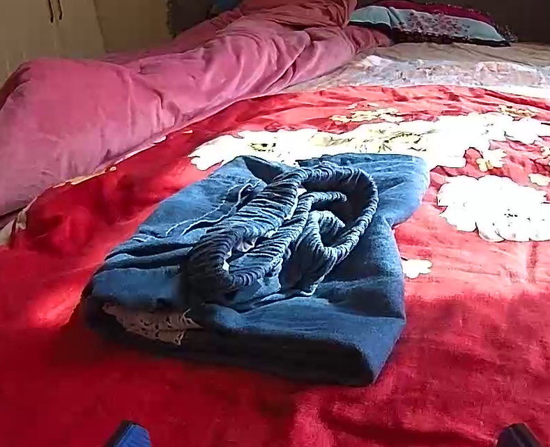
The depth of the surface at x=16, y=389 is 23.3 cm.
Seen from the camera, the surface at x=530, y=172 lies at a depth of 35.6 cm.
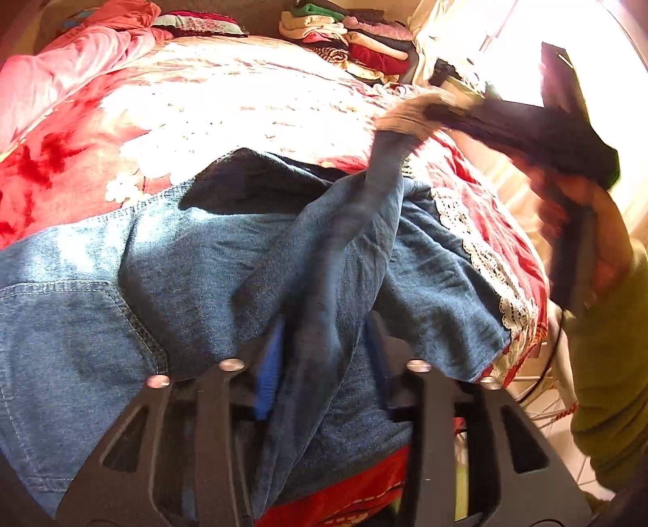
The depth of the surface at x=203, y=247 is 12.3 cm.
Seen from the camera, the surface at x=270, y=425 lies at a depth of 8.9 cm.
